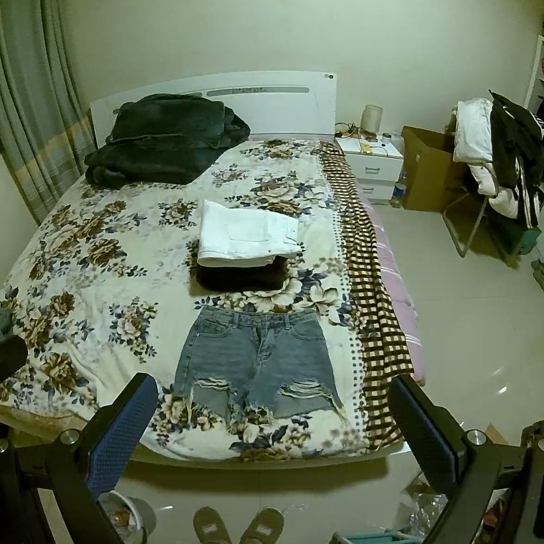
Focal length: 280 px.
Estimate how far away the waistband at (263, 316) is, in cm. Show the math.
Physical size: about 36.2 cm
Edges: (199, 315), (317, 318)
Size in pixels = sqrt((317 - 199)^2 + (318 - 315)^2) = 118 px
Depth = focal length * physical size / size in pixels = 280 * 36.2 / 118 = 85.9 cm
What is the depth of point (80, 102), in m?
1.456
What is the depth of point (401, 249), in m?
1.740
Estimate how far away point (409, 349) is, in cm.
78.6
